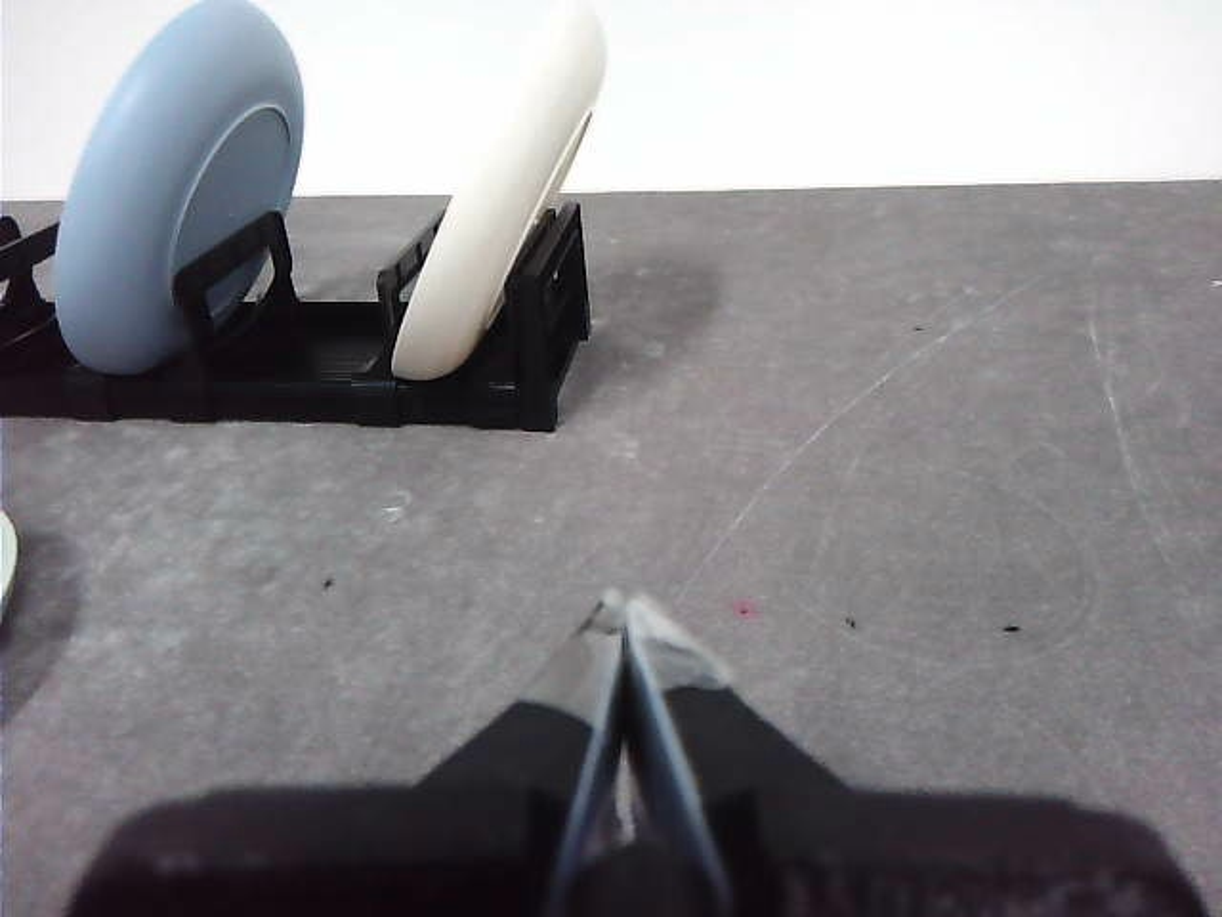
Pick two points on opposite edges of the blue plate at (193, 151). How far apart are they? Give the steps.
True size: about 17.9 cm
Edges: (63, 335), (281, 38)
Size in the image = sqrt((281 - 63)^2 + (335 - 38)^2) = 368 px
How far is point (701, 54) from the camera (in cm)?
69.5
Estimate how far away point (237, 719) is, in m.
0.28
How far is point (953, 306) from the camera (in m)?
0.51
